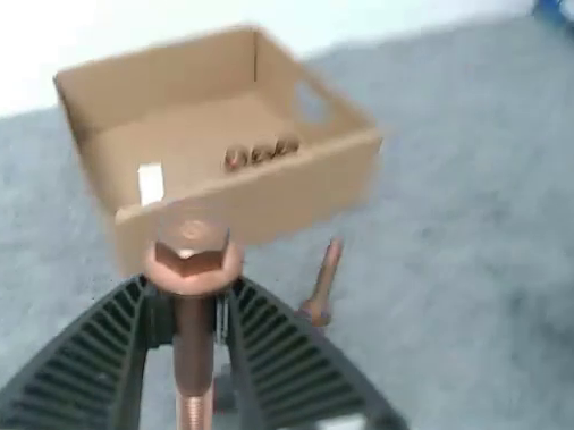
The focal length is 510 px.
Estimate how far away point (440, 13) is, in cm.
59.7
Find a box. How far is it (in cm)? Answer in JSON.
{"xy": [165, 108], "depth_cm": 48.4}
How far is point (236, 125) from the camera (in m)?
0.471
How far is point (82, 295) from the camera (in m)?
0.337
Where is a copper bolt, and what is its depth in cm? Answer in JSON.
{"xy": [315, 309], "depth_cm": 30.9}
